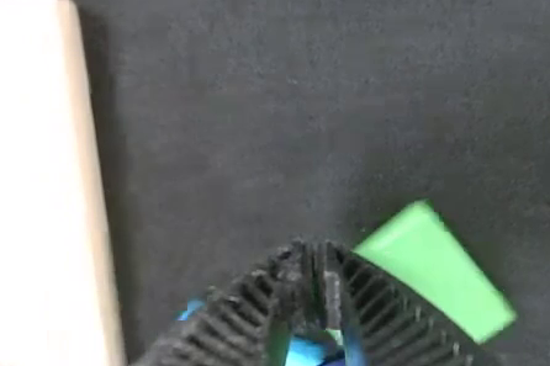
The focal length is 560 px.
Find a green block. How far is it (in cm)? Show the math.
Location: (412, 247)
Edges: (388, 222), (483, 342)
Apparent size = sqrt((483 - 388)^2 + (342 - 222)^2) = 153 px
True size: about 3.5 cm
Depth = focal length * true size / apparent size = 560 * 3.5 / 153 = 12.8 cm
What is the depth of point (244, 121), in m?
0.13
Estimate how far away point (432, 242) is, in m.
0.12
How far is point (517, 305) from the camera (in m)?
0.14
